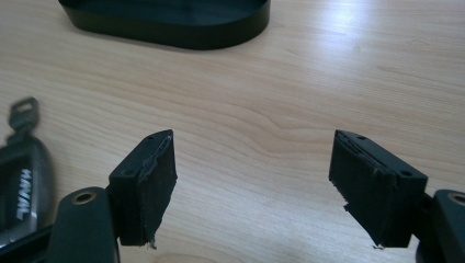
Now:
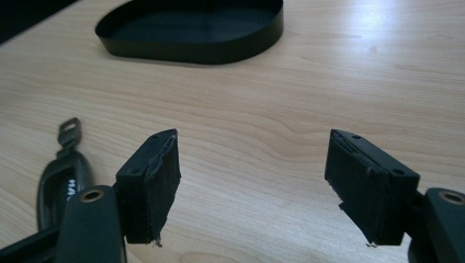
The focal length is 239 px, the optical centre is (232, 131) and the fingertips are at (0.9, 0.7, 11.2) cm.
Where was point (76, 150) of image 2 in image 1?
[33, 136]
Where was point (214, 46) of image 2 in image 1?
[197, 30]
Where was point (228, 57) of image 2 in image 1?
[212, 43]
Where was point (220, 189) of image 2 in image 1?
[201, 184]
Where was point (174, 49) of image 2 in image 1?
[153, 29]
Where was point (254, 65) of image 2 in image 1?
[239, 54]
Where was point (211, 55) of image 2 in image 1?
[193, 39]
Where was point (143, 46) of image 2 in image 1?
[116, 22]
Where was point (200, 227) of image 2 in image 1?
[178, 226]
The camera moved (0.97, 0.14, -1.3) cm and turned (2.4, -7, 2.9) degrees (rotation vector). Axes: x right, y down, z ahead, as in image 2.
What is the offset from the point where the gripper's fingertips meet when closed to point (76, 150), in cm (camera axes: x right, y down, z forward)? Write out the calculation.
Match in image 1: (33, 136)
Lens distortion: small
With the camera's turn undone = (33, 136) rotated by (-2.4, 7, -2.9) degrees = (78, 154)
Parallax in y = 154 - 150 = 4 px, too small to triangulate
Depth by eye ~ 21.6 cm
Right of the camera = (x - centre x) * depth / focal length = (76 - 232) * 21.6 / 239 = -14.1 cm
Down from the camera = (y - centre y) * depth / focal length = (150 - 131) * 21.6 / 239 = 1.7 cm
From the fingertips = (right, down, depth) - fingertips = (-14.1, 1.7, 21.6) - (0.9, 0.7, 11.2) = (-15.0, 1.0, 10.4) cm
Is that point where the fingertips would close? no
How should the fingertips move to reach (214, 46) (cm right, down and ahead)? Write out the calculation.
Match in image 1: (197, 30)
Lens distortion: small
With the camera's turn undone = (197, 30) rotated by (-2.4, 7, -2.9) degrees = (222, 44)
Parallax in x = 222 - 214 = 8 px, too small to triangulate
Depth by eye ~ 27.1 cm
Right of the camera = (x - centre x) * depth / focal length = (214 - 232) * 27.1 / 239 = -2.0 cm
Down from the camera = (y - centre y) * depth / focal length = (46 - 131) * 27.1 / 239 = -9.6 cm
From the fingertips = (right, down, depth) - fingertips = (-2.0, -9.6, 27.1) - (0.9, 0.7, 11.2) = (-2.9, -10.3, 15.9) cm
Is that point where the fingertips would close? no
